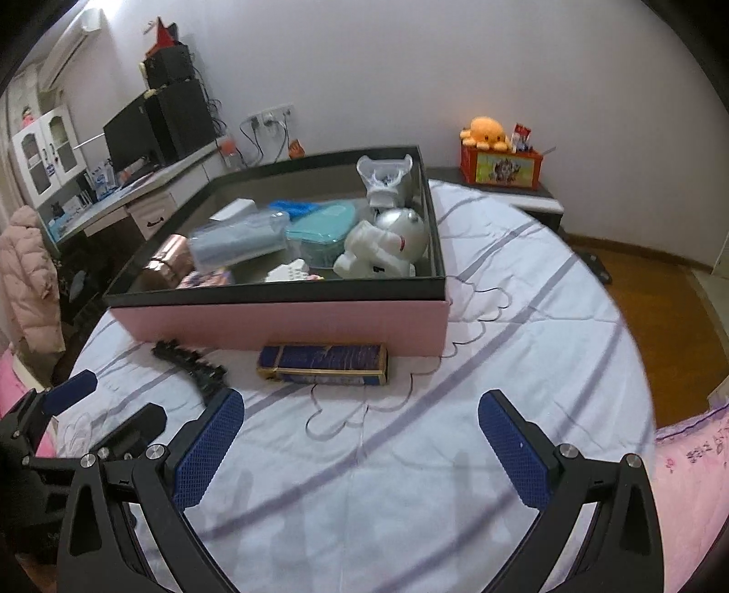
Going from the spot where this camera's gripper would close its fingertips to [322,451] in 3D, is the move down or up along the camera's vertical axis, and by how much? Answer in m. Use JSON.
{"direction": "down", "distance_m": 0.036}

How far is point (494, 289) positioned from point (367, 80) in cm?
119.6

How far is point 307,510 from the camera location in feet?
0.368

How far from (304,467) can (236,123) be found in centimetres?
150.0

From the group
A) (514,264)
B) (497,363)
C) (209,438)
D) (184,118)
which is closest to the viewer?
(209,438)

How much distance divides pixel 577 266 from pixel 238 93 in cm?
146.8

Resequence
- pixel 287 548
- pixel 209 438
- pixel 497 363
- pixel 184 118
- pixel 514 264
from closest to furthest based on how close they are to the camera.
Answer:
1. pixel 209 438
2. pixel 287 548
3. pixel 497 363
4. pixel 514 264
5. pixel 184 118

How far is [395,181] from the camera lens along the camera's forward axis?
24.6 cm

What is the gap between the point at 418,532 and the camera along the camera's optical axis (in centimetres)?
9.7

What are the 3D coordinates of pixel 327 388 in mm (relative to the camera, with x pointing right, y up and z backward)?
(-19, -44, -161)

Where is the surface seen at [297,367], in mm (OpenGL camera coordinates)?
(-36, -32, -158)

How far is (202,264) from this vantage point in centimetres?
21.2

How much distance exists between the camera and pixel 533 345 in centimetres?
15.3

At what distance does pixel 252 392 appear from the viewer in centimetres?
16.4

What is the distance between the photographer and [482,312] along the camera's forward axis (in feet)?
0.581

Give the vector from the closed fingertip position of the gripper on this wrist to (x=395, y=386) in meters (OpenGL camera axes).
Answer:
(0.019, -0.005, -0.025)

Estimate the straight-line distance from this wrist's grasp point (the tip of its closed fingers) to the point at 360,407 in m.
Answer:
0.025

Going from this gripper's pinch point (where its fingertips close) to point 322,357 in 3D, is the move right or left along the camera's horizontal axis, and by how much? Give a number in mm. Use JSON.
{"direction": "left", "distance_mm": 22}

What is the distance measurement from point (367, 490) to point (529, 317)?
14.8 cm

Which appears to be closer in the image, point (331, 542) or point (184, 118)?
point (331, 542)

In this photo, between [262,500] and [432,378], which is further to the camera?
[432,378]

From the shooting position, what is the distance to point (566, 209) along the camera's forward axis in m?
1.139

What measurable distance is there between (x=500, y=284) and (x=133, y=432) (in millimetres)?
248

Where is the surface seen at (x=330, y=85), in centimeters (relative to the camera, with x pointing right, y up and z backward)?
(-12.7, 98.5, -91.7)

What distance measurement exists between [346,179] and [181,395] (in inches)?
11.23

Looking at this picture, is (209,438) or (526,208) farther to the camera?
(526,208)

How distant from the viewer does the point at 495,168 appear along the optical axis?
915 mm
